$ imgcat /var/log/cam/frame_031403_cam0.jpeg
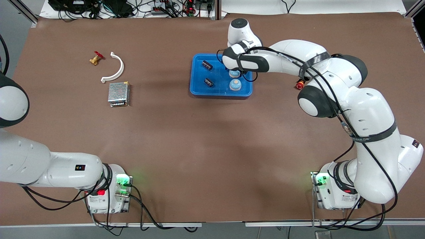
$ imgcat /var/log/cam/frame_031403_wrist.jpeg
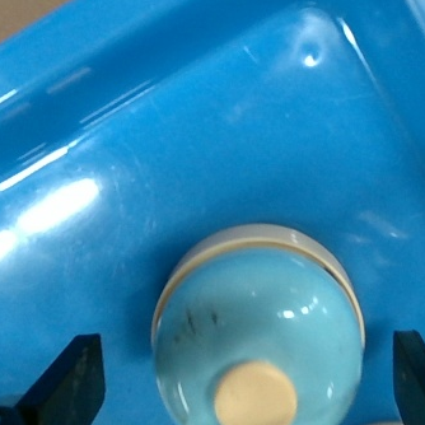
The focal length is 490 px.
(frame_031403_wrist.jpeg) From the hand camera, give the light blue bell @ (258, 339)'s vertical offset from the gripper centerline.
19 mm up.
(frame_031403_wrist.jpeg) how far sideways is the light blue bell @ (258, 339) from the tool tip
5 mm right.
